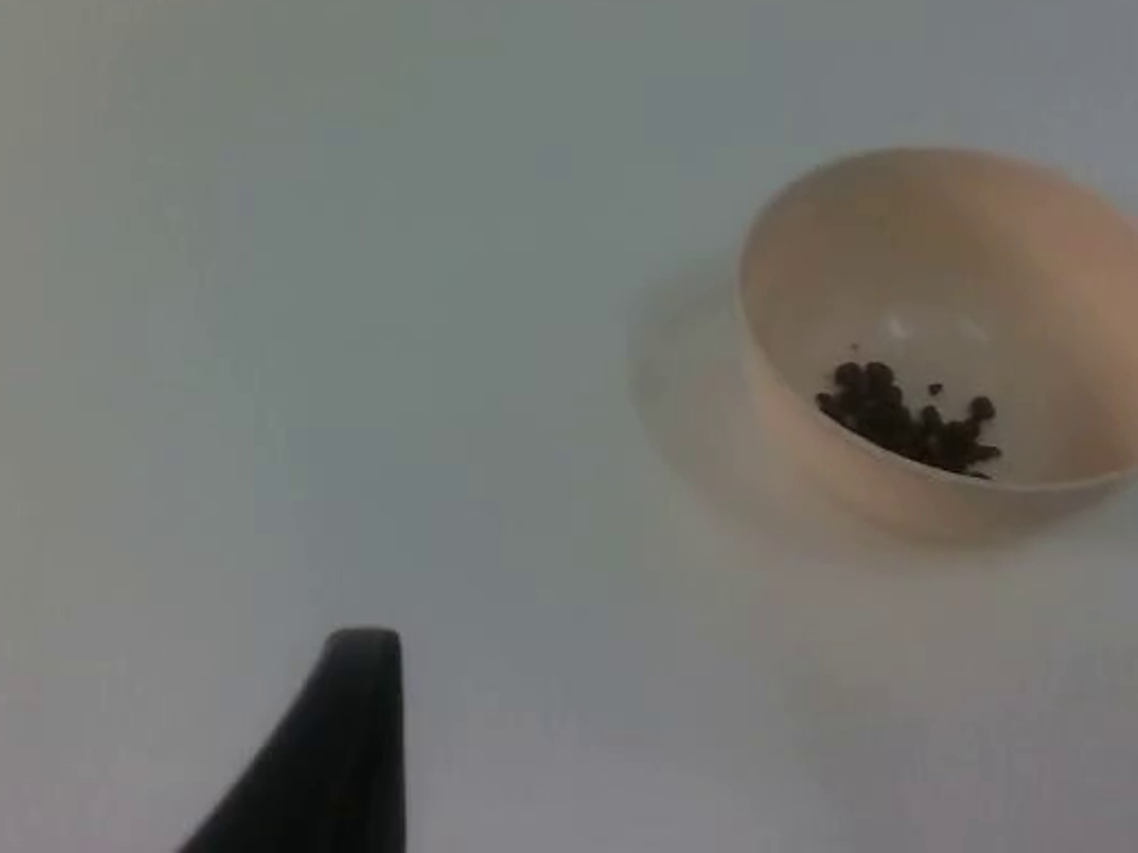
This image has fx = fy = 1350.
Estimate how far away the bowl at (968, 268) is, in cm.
48.6
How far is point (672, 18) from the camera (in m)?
0.644
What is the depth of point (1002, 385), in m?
0.498
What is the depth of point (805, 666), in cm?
42.7
